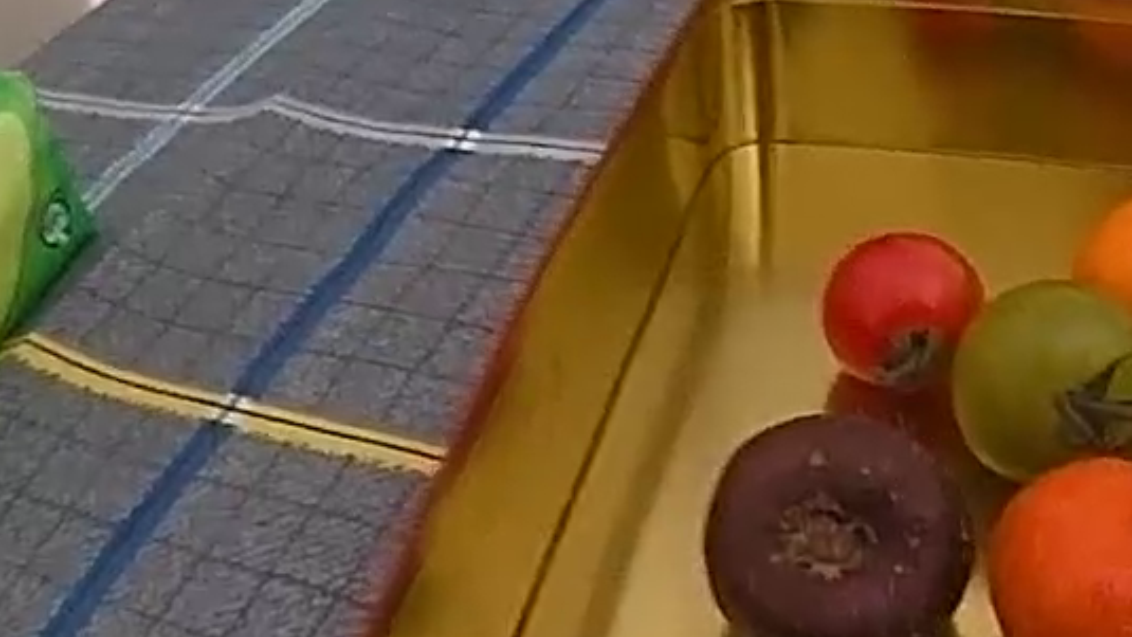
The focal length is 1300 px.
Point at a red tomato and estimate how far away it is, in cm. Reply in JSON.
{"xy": [896, 303], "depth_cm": 23.8}
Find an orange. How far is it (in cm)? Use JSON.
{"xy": [1107, 570], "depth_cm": 18.3}
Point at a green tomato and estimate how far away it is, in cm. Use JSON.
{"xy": [1061, 369], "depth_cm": 21.4}
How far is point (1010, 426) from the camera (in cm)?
21.8
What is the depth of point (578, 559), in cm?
23.0
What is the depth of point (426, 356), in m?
0.276
